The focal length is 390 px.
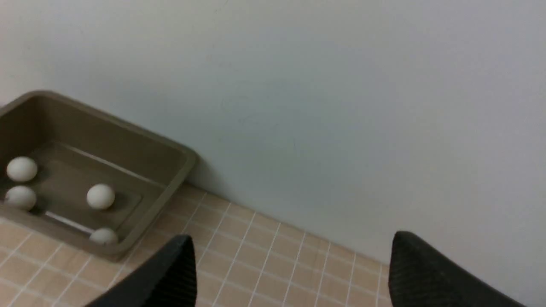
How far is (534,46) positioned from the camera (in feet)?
1.272

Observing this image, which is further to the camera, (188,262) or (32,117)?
(32,117)

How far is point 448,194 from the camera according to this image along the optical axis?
547mm

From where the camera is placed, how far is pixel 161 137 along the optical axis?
2.108ft

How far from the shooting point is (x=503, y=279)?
630mm

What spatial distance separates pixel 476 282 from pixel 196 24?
47.0cm

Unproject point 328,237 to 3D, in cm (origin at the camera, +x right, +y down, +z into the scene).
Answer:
(8.5, 13.8, 69.3)

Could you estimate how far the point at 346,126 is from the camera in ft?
1.711

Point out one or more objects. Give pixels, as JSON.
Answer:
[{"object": "box", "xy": [170, 179]}]

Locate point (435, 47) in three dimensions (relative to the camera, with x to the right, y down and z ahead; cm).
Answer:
(16.6, -12.1, 41.7)

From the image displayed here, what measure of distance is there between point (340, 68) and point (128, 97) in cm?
34.5

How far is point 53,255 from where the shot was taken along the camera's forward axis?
1.831 ft

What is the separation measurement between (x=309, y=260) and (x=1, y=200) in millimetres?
493

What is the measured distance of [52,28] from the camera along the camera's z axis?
0.563 metres

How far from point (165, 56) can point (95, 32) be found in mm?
107

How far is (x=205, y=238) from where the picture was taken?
0.638 metres

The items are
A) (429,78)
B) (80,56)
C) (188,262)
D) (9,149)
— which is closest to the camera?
(188,262)
